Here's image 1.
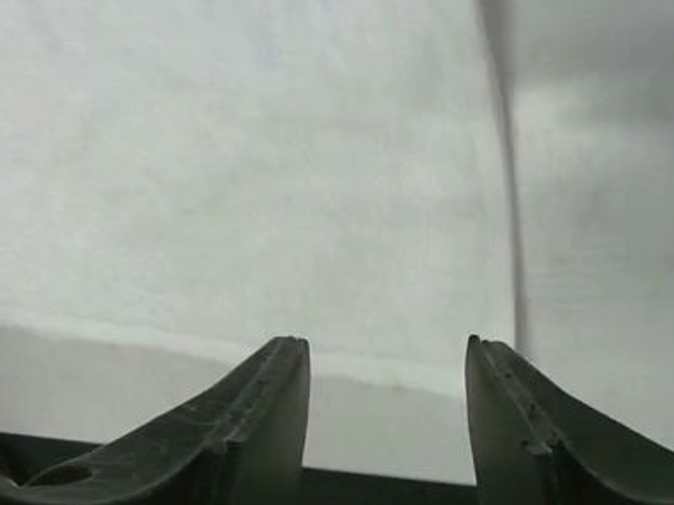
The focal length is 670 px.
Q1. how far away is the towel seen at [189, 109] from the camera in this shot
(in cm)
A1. Roughly 25.7 cm from the viewpoint.

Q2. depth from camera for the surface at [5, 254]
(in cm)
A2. Its depth is about 35.7 cm.

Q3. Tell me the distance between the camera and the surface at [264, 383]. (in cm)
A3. 11.0 cm.

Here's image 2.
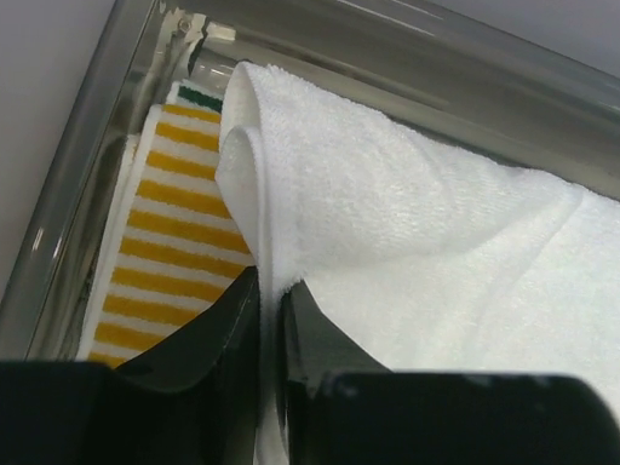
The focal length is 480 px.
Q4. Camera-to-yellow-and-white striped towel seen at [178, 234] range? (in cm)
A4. That's 25.3 cm.

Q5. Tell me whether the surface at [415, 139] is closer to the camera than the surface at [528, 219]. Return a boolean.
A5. true

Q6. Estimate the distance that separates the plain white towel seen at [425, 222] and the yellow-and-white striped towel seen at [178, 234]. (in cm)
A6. Looks like 13.0 cm.

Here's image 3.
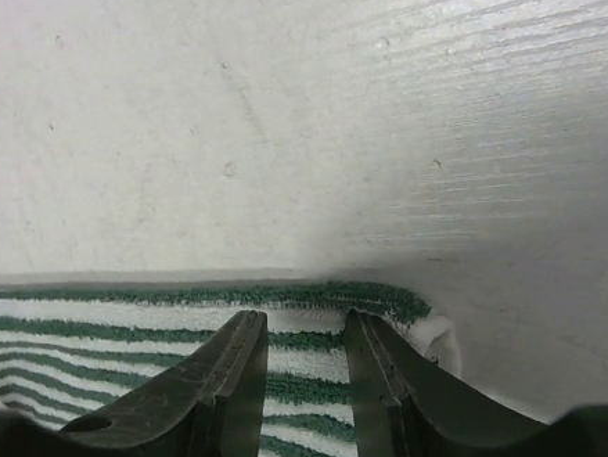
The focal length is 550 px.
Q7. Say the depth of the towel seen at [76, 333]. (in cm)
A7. It's roughly 26.3 cm from the lens.

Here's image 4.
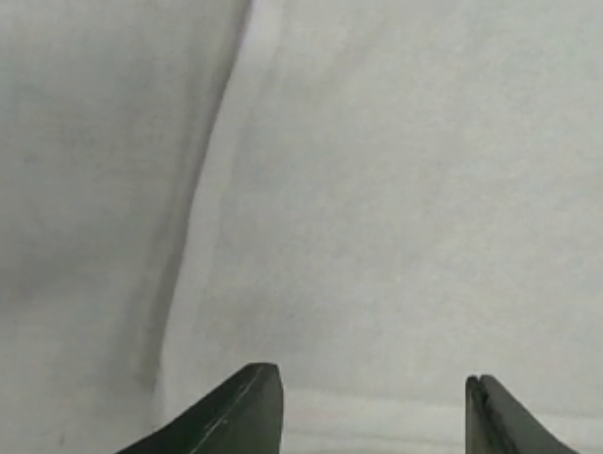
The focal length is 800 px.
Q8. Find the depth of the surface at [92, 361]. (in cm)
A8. Estimated at 22.2 cm.

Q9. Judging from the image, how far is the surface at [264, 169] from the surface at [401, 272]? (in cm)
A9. Straight line: 5.8 cm.

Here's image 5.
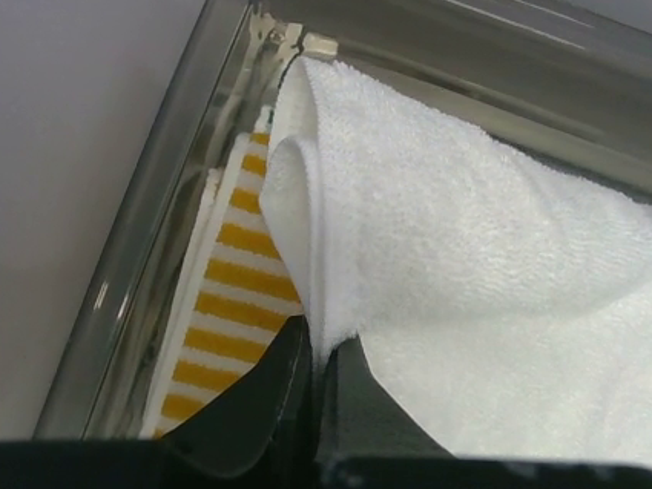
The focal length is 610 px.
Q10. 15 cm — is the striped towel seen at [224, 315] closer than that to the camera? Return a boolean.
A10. false

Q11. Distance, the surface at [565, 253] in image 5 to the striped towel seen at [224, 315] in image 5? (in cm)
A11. Roughly 14.5 cm in a straight line.

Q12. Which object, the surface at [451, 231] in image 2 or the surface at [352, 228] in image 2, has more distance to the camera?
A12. The surface at [451, 231] in image 2 is more distant.

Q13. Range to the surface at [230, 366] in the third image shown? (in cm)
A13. About 10.2 cm from the camera.

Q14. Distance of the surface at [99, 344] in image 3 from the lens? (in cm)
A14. Depth: 25.4 cm.

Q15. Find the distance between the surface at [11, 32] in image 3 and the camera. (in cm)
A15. Around 21.2 cm.

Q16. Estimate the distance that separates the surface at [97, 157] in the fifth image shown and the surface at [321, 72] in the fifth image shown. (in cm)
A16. Looks like 10.5 cm.

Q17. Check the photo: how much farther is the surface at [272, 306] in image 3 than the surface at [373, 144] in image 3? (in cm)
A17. That's about 4.1 cm.

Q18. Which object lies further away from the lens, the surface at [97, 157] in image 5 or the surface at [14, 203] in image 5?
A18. That would be the surface at [97, 157] in image 5.

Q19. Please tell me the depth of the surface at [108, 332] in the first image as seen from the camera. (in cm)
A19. 35.6 cm, roughly.

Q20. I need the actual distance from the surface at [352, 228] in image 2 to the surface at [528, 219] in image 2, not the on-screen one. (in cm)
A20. About 11.7 cm apart.

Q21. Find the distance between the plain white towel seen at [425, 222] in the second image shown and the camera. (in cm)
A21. Maybe 19.9 cm.

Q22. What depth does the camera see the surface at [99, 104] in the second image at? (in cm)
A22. Roughly 24.0 cm from the viewpoint.

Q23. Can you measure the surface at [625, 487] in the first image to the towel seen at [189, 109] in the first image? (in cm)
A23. Looks like 22.5 cm.

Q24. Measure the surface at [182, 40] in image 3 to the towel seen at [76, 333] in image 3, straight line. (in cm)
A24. Best guess: 16.7 cm.

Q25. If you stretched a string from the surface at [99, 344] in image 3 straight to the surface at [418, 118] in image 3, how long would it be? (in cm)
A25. That's roughly 19.7 cm.

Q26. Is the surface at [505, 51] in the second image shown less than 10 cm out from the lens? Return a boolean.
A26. false

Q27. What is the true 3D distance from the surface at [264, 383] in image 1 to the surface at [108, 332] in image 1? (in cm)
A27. It's about 26.9 cm.

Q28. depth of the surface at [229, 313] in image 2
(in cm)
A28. 10.4 cm, roughly.

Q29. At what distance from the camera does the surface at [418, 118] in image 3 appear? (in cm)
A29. 12.1 cm from the camera.

